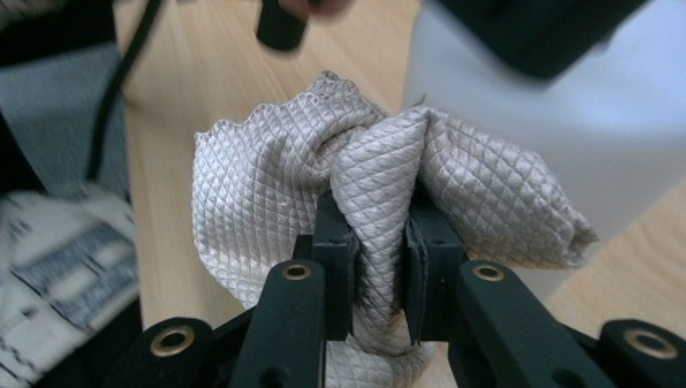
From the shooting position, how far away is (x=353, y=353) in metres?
0.090

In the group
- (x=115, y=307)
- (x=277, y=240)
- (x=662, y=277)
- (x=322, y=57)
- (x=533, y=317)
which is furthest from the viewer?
(x=322, y=57)

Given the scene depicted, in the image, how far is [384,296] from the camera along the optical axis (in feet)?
0.277

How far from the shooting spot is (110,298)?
21.2 centimetres

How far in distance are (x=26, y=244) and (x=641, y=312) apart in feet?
1.130

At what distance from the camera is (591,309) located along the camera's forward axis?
0.164 metres

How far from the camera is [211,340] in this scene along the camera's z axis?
0.186ft

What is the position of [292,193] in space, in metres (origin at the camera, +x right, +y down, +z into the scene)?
(-0.014, 0.000, 0.095)

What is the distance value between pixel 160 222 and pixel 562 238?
0.647 feet

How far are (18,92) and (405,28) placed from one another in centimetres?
162.7

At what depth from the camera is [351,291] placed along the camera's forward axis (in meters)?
0.080

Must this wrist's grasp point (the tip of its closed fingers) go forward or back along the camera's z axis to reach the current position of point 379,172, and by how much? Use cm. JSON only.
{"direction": "back", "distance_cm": 3.1}

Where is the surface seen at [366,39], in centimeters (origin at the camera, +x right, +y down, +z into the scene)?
(2.2, -14.1, 32.0)

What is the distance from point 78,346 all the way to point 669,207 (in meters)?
0.340

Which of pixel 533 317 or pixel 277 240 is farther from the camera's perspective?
pixel 277 240

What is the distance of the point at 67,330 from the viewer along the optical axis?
0.193 meters

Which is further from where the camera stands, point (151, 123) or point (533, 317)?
point (151, 123)

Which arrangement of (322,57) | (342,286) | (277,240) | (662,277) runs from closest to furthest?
(342,286) < (277,240) < (662,277) < (322,57)

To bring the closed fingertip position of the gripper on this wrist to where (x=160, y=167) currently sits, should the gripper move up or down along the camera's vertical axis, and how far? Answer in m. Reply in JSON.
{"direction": "up", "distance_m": 0.024}

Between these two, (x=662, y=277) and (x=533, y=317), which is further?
(x=662, y=277)

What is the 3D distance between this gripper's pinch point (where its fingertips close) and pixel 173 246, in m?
0.131

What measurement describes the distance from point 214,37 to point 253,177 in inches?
11.62

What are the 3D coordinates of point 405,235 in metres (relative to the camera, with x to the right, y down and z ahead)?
(0.015, 0.010, 0.085)

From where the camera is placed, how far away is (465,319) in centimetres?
6.9

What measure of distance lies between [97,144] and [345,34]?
0.250m

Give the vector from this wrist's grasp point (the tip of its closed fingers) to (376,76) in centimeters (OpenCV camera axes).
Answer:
(1.8, -10.1, 17.2)

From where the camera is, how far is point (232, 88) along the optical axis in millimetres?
280
